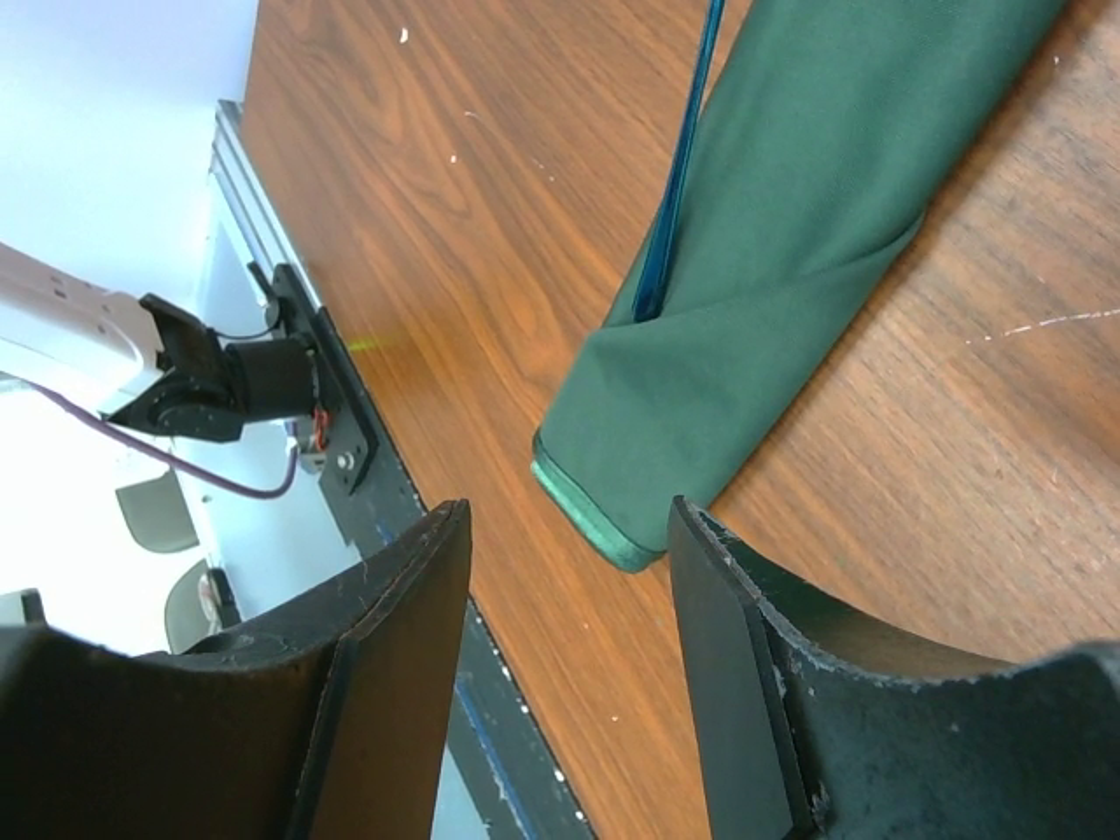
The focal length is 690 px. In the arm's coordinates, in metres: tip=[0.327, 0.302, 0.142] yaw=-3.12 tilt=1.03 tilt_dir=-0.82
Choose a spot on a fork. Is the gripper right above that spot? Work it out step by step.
Fork: at (674, 210)
Going straight down, the gripper lands at: (848, 437)
Gap right in the picture ≈ -0.063 m
Gap up in the picture ≈ 0.078 m
Picture right, in the arm's axes = (cos(yaw), sin(yaw)) = (cos(-3.12), sin(-3.12)) = (-1.000, -0.022)
Picture up, in the arm's axes = (-sin(yaw), cos(yaw)) = (0.022, -1.000)
Move = gap right × picture right + gap up × picture up = -0.063 × (-1.000, -0.022) + 0.078 × (0.022, -1.000) = (0.065, -0.077) m
New position = tip + move = (0.327, 0.302) + (0.065, -0.077) = (0.392, 0.225) m
Distance to move = √(0.065² + (-0.077)²) = 0.101 m
Lined up (within 0.02 m)? 0.101 ≥ 0.02, so no
